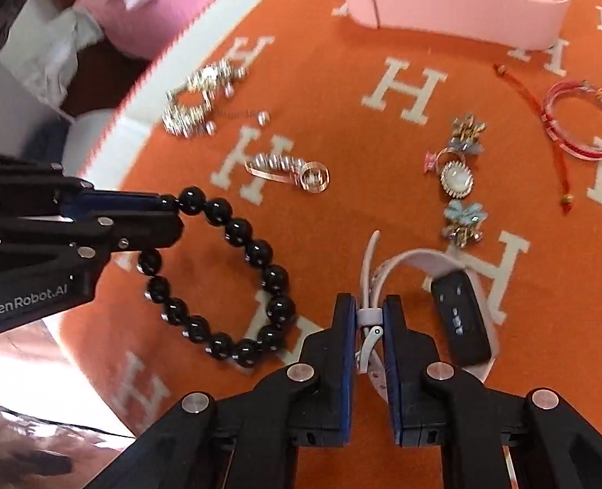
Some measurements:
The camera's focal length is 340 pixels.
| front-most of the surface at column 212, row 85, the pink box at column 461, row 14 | the pink box at column 461, row 14 |
